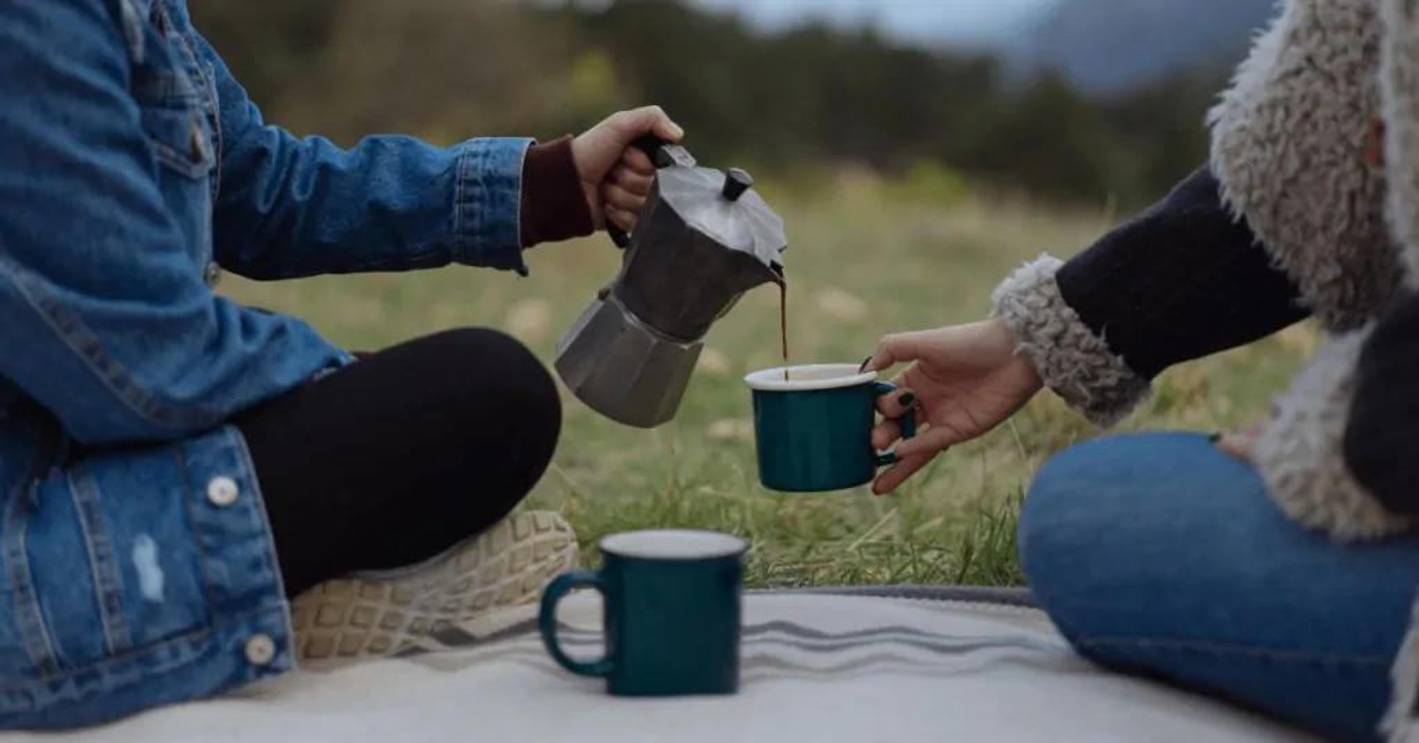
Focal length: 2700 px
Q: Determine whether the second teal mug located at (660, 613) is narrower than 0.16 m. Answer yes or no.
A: Yes
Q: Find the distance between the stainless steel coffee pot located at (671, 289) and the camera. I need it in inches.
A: 66.8 in
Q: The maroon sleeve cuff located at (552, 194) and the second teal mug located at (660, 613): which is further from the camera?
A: The maroon sleeve cuff
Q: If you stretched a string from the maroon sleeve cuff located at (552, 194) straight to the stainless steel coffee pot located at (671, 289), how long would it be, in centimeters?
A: 19.0 cm
